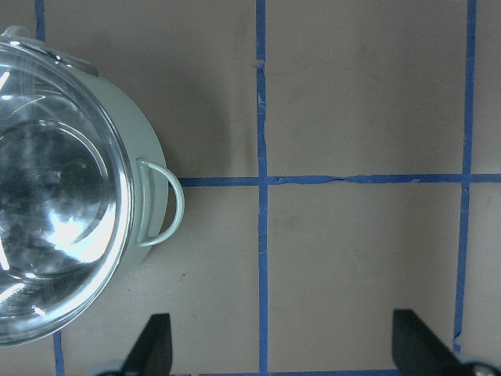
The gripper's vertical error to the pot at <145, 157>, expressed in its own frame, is 0.067 metres up.
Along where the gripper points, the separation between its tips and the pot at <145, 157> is 0.163 metres.
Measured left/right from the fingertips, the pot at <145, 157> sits 0.105 metres left.
